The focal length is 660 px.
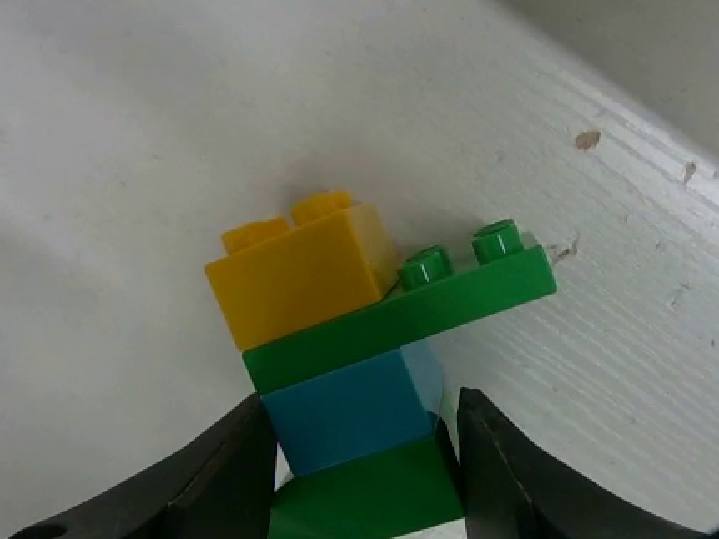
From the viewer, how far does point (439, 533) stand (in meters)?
0.173

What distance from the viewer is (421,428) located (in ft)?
0.413

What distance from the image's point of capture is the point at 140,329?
0.182 metres

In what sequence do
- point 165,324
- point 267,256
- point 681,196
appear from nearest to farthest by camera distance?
point 267,256 < point 681,196 < point 165,324

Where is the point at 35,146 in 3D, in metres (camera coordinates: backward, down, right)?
(-0.181, -0.032, -0.086)

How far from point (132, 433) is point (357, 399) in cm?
9.0

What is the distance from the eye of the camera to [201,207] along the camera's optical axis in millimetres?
174

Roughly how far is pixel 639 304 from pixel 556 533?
103 millimetres

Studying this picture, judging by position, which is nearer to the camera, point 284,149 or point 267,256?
point 267,256

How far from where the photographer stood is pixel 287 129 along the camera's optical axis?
0.168m

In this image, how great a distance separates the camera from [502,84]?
15.6 centimetres

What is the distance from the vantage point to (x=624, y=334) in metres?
0.158

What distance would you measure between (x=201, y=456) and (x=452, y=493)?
0.051 m

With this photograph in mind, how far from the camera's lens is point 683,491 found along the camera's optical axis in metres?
0.159

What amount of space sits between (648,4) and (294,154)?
0.089m

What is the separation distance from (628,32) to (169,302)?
132mm

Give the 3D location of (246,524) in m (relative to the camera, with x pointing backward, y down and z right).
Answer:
(-0.112, 0.044, -0.020)

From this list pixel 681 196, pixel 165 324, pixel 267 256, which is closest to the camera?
pixel 267 256

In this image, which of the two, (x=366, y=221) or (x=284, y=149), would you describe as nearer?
(x=366, y=221)

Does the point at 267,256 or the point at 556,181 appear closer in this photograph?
the point at 267,256

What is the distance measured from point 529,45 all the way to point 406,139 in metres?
0.035

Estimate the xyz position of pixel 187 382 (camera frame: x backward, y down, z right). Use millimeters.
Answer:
(-181, 31, -47)

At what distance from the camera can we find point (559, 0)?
0.152 metres
